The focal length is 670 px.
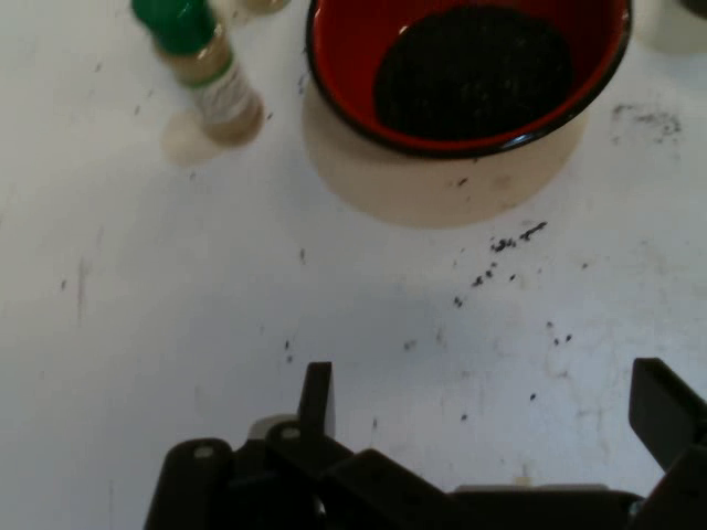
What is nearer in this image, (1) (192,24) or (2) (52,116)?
(1) (192,24)

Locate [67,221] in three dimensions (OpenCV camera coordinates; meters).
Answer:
(-0.170, -0.027, 0.403)

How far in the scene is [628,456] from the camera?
0.981 feet

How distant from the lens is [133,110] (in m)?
0.43

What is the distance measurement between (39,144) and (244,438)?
0.24 meters

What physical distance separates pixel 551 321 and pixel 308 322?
0.400ft

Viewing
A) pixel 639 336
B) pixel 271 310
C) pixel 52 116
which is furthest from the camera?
pixel 52 116

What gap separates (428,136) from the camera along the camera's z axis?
0.35 meters

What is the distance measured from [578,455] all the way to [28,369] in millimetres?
288

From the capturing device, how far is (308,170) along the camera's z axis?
0.39 meters

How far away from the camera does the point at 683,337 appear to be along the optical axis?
315 millimetres

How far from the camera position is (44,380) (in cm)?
36.5

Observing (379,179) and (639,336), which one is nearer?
(639,336)

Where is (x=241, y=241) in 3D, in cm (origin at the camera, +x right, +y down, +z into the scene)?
(-6.2, -1.4, 37.6)

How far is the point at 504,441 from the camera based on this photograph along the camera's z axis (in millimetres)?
310

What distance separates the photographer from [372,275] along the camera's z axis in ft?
1.16

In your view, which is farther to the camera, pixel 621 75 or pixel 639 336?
pixel 621 75

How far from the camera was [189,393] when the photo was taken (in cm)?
34.5

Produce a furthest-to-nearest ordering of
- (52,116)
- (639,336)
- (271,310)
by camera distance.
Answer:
1. (52,116)
2. (271,310)
3. (639,336)

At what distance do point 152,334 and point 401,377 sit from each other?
5.41 inches

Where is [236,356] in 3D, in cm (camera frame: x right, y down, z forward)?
(-6.0, 4.7, 34.9)

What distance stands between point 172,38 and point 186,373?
0.552 ft
